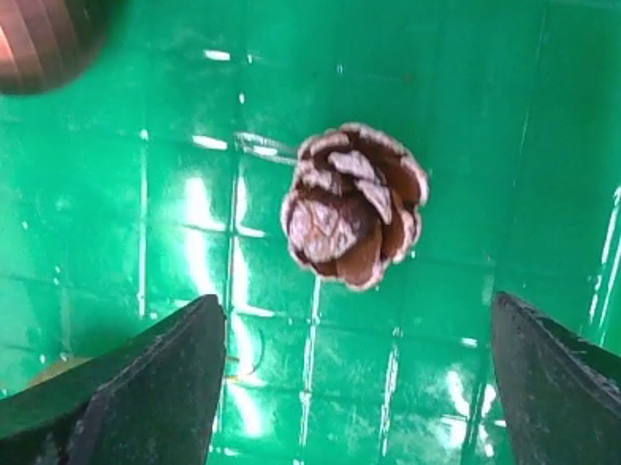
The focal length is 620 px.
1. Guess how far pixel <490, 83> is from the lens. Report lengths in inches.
Its depth is about 6.5in.
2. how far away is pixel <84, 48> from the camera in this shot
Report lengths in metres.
The camera is 0.159m from pixel <84, 48>.
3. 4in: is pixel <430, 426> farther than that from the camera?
yes
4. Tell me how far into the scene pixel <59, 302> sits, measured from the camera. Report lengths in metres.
Looks like 0.210m.
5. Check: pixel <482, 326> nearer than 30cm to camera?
yes
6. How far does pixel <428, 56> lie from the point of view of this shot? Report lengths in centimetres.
16.7cm from the camera.
